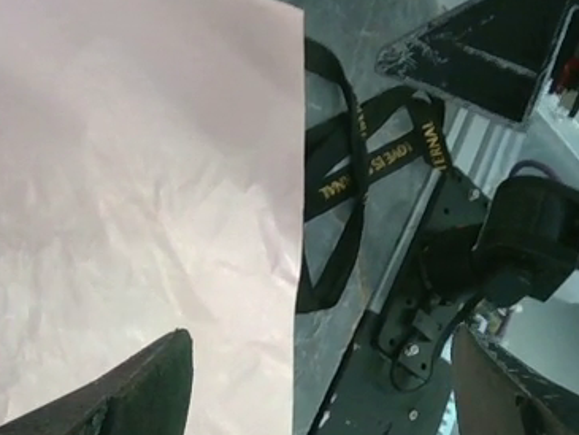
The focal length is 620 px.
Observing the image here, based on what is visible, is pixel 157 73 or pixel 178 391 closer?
pixel 178 391

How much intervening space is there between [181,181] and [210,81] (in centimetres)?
7.7

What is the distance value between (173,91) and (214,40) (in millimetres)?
54

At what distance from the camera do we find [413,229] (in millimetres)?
551

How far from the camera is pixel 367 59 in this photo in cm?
56.6

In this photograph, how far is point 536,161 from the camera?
2.225 feet

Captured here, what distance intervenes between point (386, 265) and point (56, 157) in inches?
10.86

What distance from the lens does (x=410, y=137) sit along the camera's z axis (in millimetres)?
570

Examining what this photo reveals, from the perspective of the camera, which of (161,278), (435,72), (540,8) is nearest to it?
(540,8)

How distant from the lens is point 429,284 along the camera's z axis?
0.525m

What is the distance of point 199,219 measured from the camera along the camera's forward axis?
0.427 metres

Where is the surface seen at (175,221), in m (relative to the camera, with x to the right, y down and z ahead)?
(-0.075, 0.003, 0.420)

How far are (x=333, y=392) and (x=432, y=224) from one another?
17.9 centimetres

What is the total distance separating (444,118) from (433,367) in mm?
226

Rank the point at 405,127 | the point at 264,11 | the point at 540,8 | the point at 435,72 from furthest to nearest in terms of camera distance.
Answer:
the point at 405,127 → the point at 264,11 → the point at 435,72 → the point at 540,8

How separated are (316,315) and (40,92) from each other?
245mm

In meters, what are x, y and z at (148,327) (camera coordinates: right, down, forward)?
(-0.091, 0.072, 0.404)

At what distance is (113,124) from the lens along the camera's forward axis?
41.0 cm

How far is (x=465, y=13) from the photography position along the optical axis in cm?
27.5

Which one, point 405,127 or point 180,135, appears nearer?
point 180,135

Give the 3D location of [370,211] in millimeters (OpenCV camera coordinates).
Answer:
(70, -4, 531)

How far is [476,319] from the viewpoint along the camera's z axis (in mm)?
572

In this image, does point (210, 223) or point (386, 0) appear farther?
point (386, 0)
